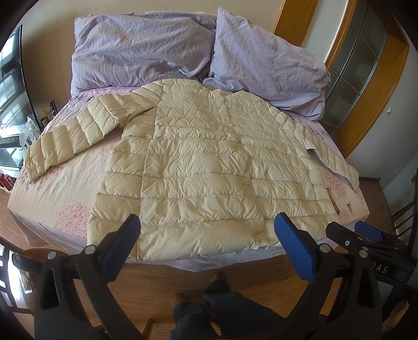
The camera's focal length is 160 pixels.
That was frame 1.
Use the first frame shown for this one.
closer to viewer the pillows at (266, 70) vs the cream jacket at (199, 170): cream jacket
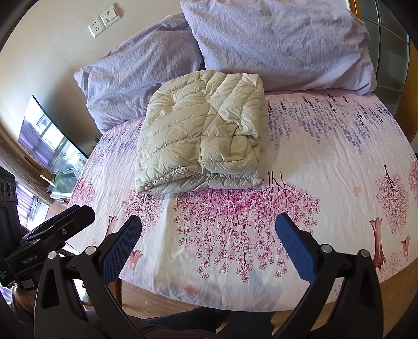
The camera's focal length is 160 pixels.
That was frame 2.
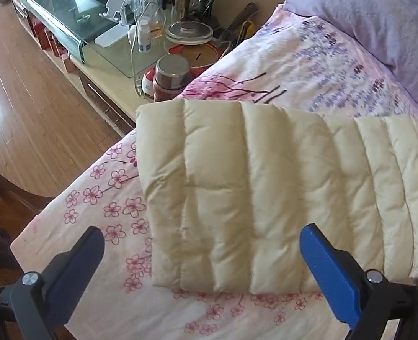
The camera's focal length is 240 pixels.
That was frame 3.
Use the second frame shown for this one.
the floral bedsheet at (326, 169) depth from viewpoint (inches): 9.8
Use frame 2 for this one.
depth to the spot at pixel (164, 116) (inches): 12.4
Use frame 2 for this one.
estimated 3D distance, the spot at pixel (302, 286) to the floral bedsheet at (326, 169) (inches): 8.3
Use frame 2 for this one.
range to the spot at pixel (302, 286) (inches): 6.3
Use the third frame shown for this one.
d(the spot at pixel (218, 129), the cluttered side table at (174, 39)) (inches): 21.4
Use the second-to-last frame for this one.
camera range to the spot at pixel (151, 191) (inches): 12.0
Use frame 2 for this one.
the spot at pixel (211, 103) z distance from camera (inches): 11.9
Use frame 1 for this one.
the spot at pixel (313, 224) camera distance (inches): 10.0
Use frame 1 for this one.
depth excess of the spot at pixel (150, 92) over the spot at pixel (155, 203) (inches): 7.8
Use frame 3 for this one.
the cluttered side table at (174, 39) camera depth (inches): 22.8
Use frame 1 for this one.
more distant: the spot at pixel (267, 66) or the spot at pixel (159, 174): spot at pixel (267, 66)
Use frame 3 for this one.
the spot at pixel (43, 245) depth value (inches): 5.2
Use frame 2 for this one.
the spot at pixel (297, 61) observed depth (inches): 12.4
